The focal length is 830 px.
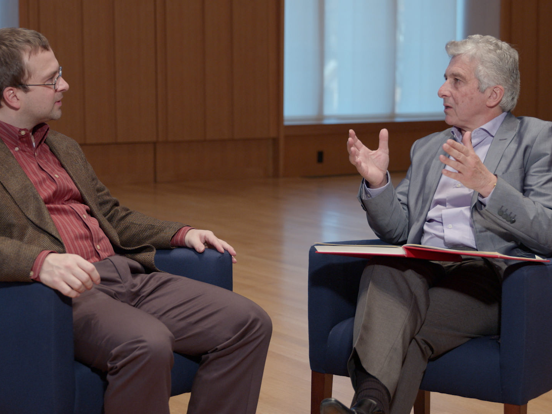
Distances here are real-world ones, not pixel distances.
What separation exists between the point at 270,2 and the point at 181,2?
41.4 inches

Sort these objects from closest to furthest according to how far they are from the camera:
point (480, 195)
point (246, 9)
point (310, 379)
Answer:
point (480, 195) < point (310, 379) < point (246, 9)

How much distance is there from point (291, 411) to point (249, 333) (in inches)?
26.8

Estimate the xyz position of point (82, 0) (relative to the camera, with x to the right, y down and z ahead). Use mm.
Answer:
(-1858, -1984, 8000)

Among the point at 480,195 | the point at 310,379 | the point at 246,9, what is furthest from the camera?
the point at 246,9

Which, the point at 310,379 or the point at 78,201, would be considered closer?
the point at 78,201

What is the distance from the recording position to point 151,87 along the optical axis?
8518mm

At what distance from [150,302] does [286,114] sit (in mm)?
7385

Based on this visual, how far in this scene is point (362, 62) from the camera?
32.2 feet

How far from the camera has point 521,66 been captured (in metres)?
11.0

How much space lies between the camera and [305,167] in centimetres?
957

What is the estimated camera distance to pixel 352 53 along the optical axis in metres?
9.73

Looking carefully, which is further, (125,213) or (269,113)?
(269,113)

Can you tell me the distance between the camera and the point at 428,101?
413 inches

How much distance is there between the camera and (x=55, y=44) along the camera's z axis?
787cm

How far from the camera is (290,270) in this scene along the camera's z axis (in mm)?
4729

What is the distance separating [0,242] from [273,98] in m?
7.50

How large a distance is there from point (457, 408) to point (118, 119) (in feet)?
20.2

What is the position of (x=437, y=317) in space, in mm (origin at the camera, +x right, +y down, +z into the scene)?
(425, 291, 2199)

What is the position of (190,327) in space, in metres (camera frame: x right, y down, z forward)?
(-0.22, 0.31, 2.14)

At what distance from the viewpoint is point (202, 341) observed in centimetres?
214

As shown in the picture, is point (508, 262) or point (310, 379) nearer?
point (508, 262)

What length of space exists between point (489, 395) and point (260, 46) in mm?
7441
